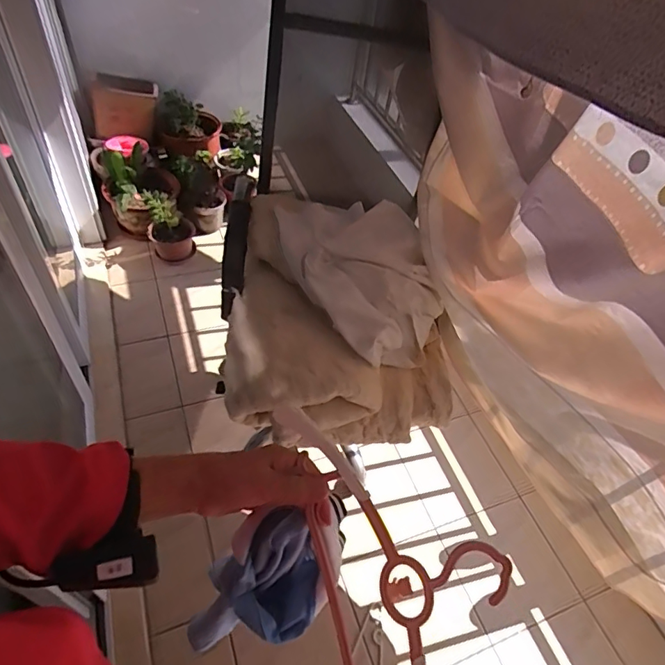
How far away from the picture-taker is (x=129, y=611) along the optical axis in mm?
1190

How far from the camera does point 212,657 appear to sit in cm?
112.7

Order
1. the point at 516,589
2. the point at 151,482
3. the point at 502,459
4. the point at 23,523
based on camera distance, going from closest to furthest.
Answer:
1. the point at 23,523
2. the point at 151,482
3. the point at 516,589
4. the point at 502,459

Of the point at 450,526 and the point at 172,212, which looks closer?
the point at 450,526

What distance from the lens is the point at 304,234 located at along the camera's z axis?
1.041 metres

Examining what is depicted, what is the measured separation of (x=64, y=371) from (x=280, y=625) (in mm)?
1338

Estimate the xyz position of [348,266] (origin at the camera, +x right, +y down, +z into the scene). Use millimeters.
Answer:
(31, -133, 961)

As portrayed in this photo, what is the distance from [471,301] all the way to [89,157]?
7.386 ft

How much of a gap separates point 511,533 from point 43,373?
1570mm

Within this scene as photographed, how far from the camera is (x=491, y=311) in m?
0.936

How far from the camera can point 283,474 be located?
43.6 centimetres

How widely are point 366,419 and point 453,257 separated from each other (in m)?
0.386

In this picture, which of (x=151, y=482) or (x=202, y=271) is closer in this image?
(x=151, y=482)

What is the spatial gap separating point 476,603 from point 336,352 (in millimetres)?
821

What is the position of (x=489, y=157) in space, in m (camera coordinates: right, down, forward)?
(0.332, -0.371, 1.018)

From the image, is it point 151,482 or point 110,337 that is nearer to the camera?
point 151,482

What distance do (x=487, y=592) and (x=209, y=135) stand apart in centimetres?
240.9

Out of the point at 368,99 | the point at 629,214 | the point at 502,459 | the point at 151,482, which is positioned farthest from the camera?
the point at 368,99

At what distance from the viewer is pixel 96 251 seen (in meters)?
2.146

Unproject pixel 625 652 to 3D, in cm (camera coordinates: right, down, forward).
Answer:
(72.7, 79.5, 119.3)

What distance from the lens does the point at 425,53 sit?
1103mm

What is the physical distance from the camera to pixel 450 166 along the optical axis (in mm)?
1043

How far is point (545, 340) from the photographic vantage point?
2.878 ft
